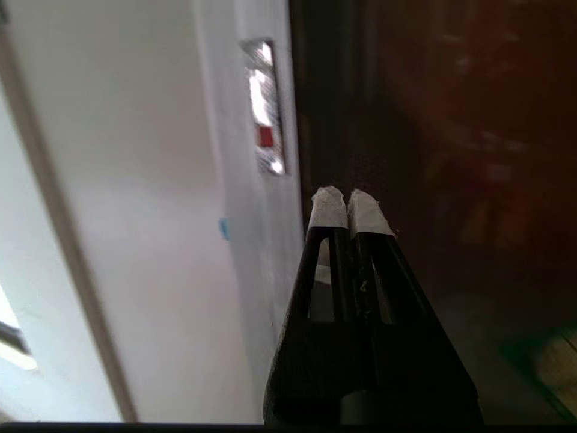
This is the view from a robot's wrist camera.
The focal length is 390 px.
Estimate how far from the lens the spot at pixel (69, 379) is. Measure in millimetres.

1145

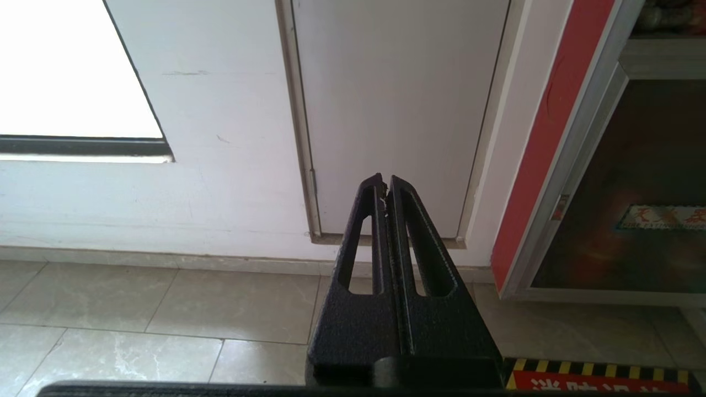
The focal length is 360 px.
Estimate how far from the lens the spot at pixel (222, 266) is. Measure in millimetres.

1458

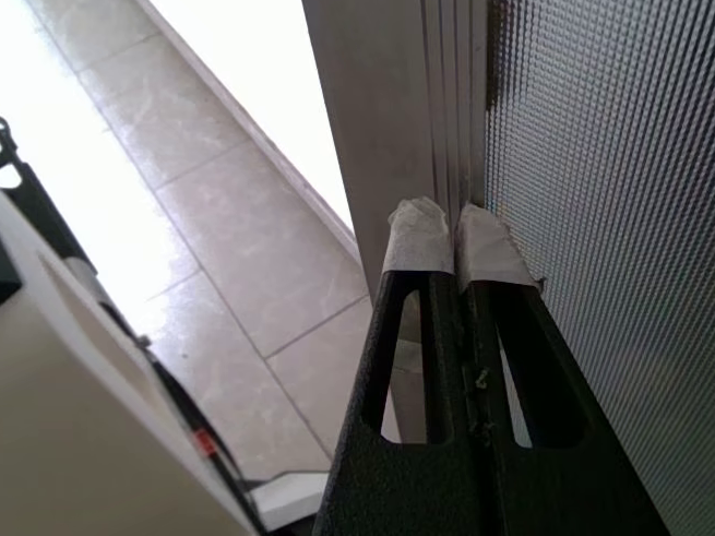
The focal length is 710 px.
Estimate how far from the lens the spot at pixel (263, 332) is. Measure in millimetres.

1545

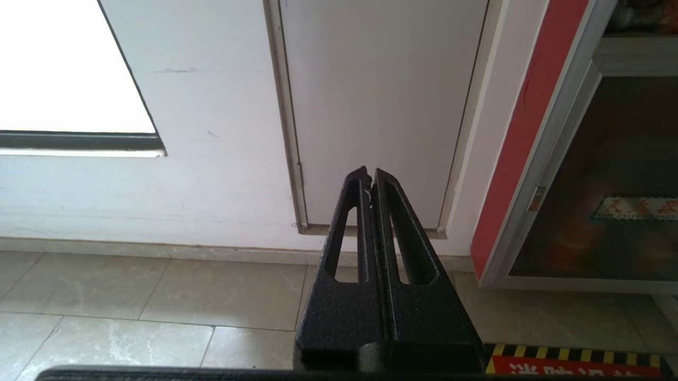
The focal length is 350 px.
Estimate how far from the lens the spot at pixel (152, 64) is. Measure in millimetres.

942

